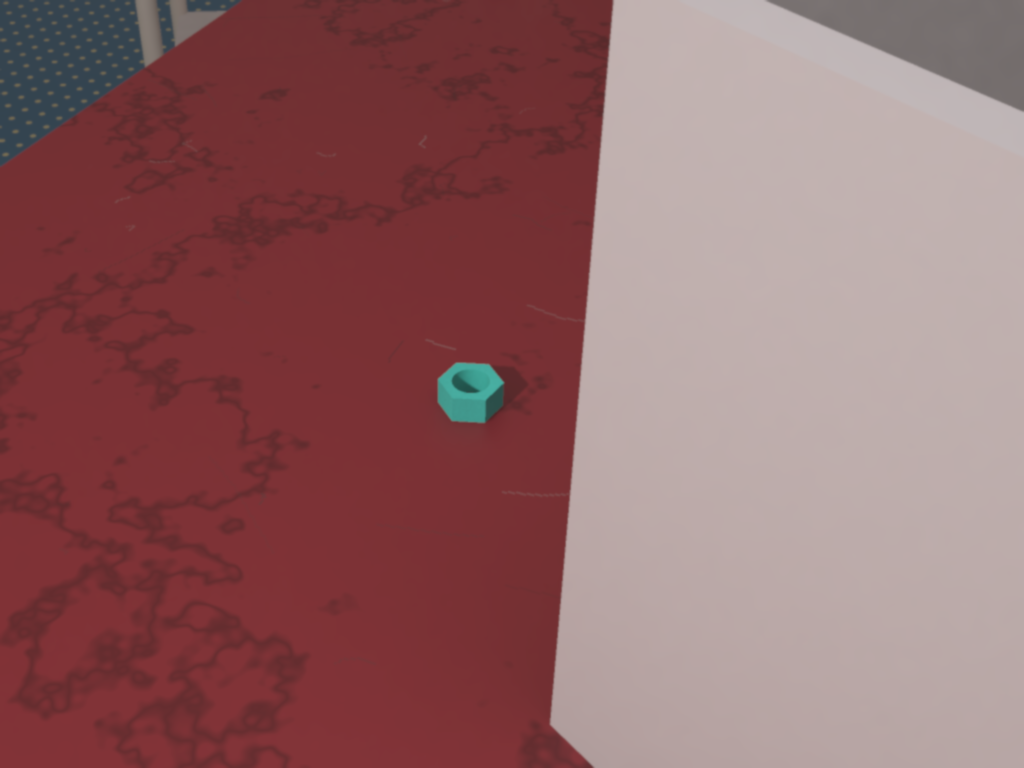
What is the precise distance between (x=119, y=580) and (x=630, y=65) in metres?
0.195

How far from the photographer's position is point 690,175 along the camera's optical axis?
19.0 centimetres

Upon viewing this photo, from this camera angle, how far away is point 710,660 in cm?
23.4

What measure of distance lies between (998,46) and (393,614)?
18.1 centimetres

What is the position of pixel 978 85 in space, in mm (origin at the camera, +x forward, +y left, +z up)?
(253, -89, 57)

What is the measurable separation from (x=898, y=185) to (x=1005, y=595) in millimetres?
57

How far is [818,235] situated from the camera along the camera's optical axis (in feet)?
0.577

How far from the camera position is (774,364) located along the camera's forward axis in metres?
0.192

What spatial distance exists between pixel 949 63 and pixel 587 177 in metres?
0.246

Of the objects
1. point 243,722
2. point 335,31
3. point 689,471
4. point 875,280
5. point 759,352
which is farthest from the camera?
point 335,31

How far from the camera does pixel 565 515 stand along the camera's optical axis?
344 mm

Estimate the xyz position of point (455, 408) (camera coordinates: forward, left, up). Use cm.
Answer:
(36.8, 1.6, -0.7)

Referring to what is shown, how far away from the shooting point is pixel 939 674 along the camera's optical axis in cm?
19.1

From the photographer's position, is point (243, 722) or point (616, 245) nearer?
point (616, 245)

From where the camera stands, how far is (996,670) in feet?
0.596

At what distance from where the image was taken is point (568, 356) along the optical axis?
39.7cm

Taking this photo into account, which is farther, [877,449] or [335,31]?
[335,31]

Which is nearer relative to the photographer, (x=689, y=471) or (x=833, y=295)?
(x=833, y=295)

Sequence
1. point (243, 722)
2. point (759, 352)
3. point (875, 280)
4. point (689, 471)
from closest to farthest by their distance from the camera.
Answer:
point (875, 280), point (759, 352), point (689, 471), point (243, 722)

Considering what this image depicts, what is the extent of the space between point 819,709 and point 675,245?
0.080 meters

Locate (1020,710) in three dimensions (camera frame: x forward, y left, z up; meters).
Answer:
(0.181, -0.069, -0.045)

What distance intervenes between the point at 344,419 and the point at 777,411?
0.195 meters

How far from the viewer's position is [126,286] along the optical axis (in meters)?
0.417
